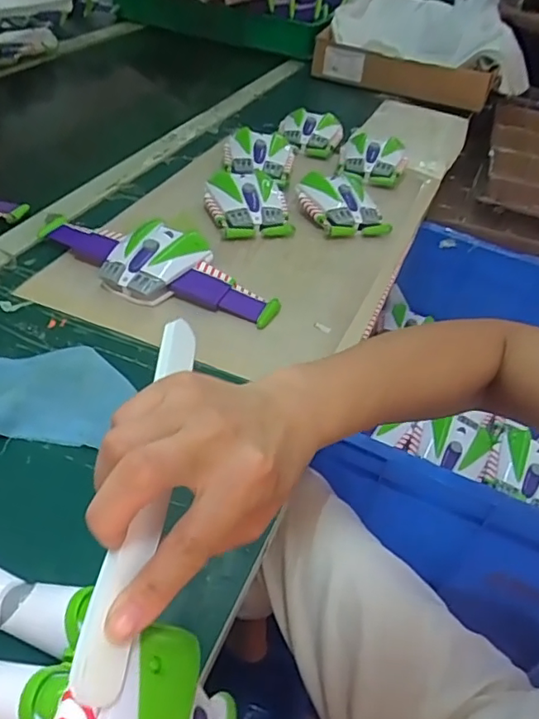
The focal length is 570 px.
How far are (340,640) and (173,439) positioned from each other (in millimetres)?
368

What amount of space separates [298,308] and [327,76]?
819 millimetres

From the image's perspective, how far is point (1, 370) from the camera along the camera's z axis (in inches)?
19.75

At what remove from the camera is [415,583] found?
531mm

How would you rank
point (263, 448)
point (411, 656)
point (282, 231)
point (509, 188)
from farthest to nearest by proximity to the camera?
1. point (509, 188)
2. point (282, 231)
3. point (411, 656)
4. point (263, 448)

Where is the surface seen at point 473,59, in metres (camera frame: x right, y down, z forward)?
(0.431, -0.634, 1.199)

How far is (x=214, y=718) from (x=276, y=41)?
133.9 cm

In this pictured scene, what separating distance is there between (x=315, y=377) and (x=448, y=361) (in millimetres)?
102

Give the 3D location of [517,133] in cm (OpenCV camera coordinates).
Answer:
(54.0, -49.3, 123.5)

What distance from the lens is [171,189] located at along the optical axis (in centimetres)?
82.8

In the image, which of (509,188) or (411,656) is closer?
(411,656)

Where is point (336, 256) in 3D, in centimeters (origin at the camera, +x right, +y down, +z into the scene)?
(8.0, -12.4, 68.4)

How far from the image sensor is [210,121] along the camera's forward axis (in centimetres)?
95.8

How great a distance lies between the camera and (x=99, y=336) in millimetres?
556

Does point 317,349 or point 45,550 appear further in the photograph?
point 317,349

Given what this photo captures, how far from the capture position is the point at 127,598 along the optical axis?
0.205m

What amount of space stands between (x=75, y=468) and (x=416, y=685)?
0.336 metres

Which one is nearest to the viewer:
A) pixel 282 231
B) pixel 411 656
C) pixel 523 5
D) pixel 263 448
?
pixel 263 448

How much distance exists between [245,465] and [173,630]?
7.7 cm

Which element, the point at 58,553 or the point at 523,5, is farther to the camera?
the point at 523,5

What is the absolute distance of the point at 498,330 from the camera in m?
0.387

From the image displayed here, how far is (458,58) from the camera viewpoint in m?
1.206

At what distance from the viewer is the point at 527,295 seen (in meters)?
0.888
